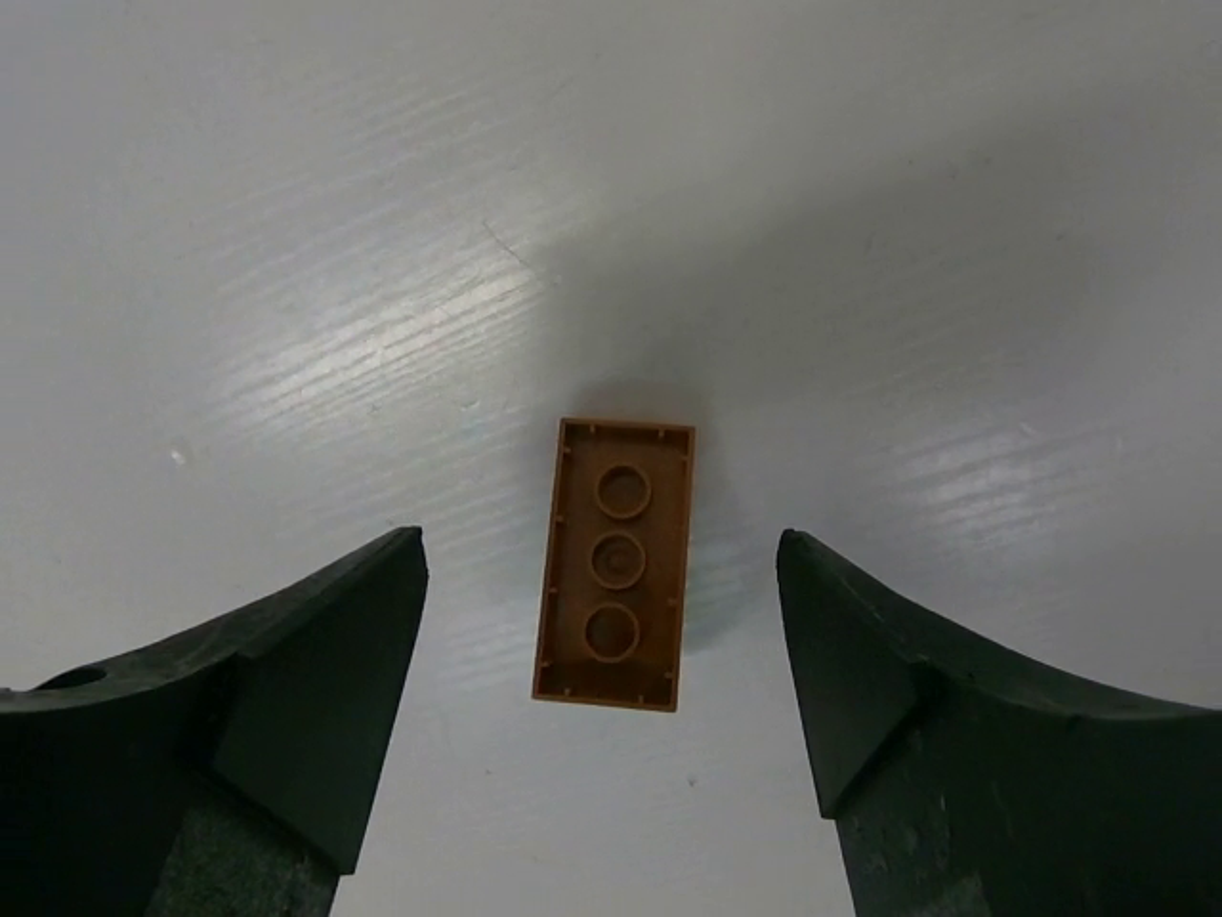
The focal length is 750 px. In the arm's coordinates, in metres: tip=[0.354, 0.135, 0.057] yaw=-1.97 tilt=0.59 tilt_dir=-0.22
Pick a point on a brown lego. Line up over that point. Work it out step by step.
Brown lego: pixel (621, 501)
Where the gripper would land: (613, 512)
Offset right in the picture ≈ 0.001 m
Offset up in the picture ≈ 0.002 m
Picture right, in the arm's axes = (cos(yaw), sin(yaw)) = (cos(-1.97), sin(-1.97)) = (-0.389, -0.921)
Picture up, in the arm's axes = (-sin(yaw), cos(yaw)) = (0.921, -0.389)
Move = offset right × picture right + offset up × picture up = 0.001 × (-0.389, -0.921) + 0.002 × (0.921, -0.389) = (0.001, -0.002) m
Goal = tip + move = (0.354, 0.135) + (0.001, -0.002) = (0.355, 0.133) m
Length of the move = √(0.001² + (-0.002)²) = 0.002 m
Lined up before the move (within 0.02 m)? 0.002 < 0.02, so yes
